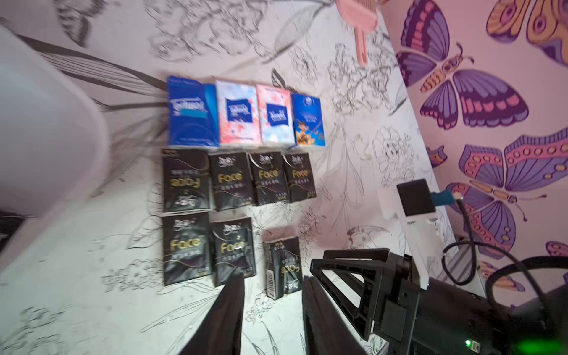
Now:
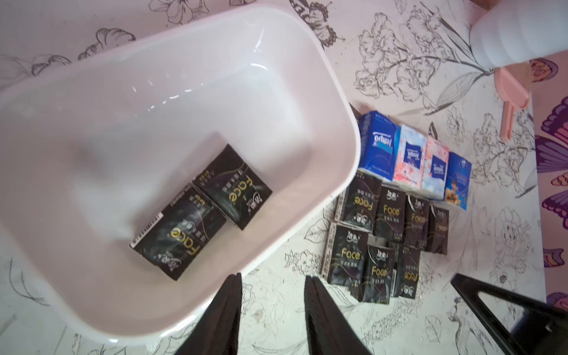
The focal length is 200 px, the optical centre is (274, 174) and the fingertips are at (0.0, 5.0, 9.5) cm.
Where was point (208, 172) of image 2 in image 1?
out of view
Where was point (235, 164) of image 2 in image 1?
out of view
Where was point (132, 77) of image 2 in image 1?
out of view
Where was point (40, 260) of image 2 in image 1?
out of view
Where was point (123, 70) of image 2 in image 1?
out of view
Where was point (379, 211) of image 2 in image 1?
[216, 183]
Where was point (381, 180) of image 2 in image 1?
[205, 150]
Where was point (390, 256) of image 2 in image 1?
[244, 225]
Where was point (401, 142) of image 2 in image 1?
[219, 101]
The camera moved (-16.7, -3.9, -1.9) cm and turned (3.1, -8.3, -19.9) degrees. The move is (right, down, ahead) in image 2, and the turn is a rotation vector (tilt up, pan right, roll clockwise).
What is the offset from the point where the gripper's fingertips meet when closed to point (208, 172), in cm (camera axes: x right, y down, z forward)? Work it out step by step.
Same point in image 1: out of view, so can't triangulate
Depth by eye ~ 17.6 cm
Right of the camera = (x - centre x) * depth / focal length = (208 - 274) * 17.6 / 200 = -5.8 cm
Down from the camera = (y - centre y) * depth / focal length = (172 - 174) * 17.6 / 200 = -0.2 cm
From the fingertips = (right, down, depth) - fingertips = (-5.8, -0.2, 17.6) - (0.0, 5.0, 9.5) = (-5.8, -5.2, 8.1) cm
Between the fingers? no
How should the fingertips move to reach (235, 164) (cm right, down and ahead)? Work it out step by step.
Same point in image 1: out of view, so can't triangulate
Depth by eye ~ 18.4 cm
Right of the camera = (x - centre x) * depth / focal length = (235 - 274) * 18.4 / 200 = -3.6 cm
Down from the camera = (y - centre y) * depth / focal length = (164 - 174) * 18.4 / 200 = -0.9 cm
From the fingertips = (right, down, depth) - fingertips = (-3.6, -0.9, 18.4) - (0.0, 5.0, 9.5) = (-3.6, -5.9, 8.9) cm
Between the fingers? no
